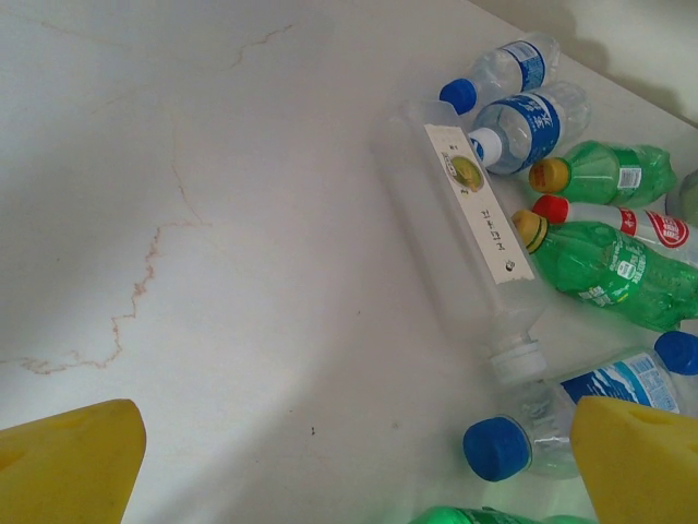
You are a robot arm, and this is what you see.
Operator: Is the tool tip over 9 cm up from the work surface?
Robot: Yes
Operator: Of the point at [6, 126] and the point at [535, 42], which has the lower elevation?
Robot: point at [6, 126]
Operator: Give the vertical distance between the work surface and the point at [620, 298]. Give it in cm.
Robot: 3.7
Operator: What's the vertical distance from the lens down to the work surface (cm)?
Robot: 23.9
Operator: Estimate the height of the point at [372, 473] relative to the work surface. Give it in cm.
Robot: 0.0
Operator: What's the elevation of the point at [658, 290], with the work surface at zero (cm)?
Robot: 5.1
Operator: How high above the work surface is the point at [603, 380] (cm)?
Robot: 5.3
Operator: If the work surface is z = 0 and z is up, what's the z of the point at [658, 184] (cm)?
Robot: 4.8
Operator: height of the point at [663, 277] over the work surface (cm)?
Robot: 5.6
